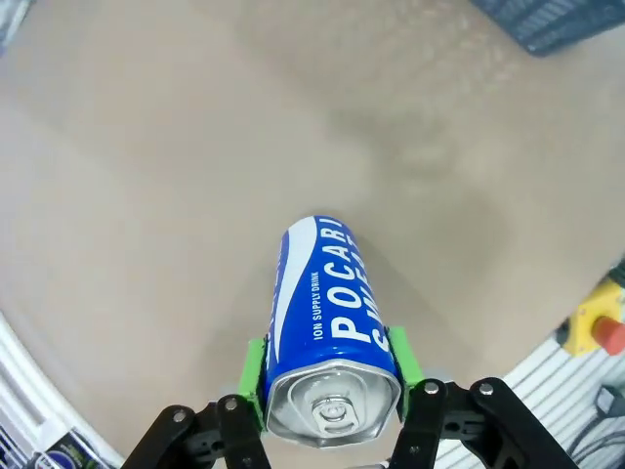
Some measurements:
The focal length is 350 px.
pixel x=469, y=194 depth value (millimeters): 230
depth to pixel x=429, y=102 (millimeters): 221
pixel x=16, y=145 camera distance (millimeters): 260
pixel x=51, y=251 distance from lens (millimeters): 275
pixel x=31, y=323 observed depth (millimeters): 297
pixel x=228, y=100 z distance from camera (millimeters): 234
